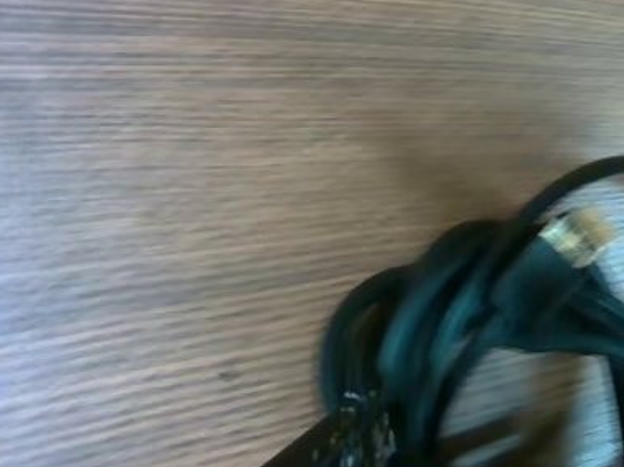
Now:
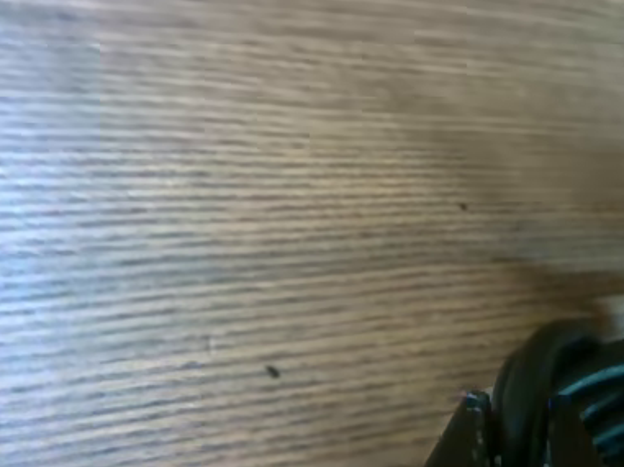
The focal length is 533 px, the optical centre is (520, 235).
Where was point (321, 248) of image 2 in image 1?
[264, 266]
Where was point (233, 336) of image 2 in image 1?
[191, 348]
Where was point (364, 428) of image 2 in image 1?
[314, 416]
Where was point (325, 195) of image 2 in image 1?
[263, 220]
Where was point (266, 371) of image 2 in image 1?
[223, 375]
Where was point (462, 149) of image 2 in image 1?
[381, 171]
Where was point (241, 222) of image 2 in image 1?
[190, 249]
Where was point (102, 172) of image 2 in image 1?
[60, 217]
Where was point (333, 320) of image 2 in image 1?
[279, 326]
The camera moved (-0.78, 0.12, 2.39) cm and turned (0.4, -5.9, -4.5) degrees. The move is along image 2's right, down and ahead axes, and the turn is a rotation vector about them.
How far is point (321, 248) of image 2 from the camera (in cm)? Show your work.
In image 1: (264, 266)
Lens distortion: small
Corrected for the turn = (264, 266) rotated by (-0.4, 5.9, 4.5) degrees = (327, 251)
Disparity in x = 327 - 321 = 6 px, too small to triangulate
Estimated depth: about 11.2 cm
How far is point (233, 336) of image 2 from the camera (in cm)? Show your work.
In image 1: (191, 348)
Lens distortion: small
Corrected for the turn = (191, 348) rotated by (-0.4, 5.9, 4.5) degrees = (255, 323)
Disparity in x = 255 - 233 = 22 px
Pixels from centre = 255 - 520 = -265 px
Depth = (focal length * move right - pixels from centre * move ahead) / disparity = (533 * (-0.78) - (-265) * 2.39) / 22 = (-415.74 - (-633.35)) / 22 = 217.61 / 22 = 9.9 cm
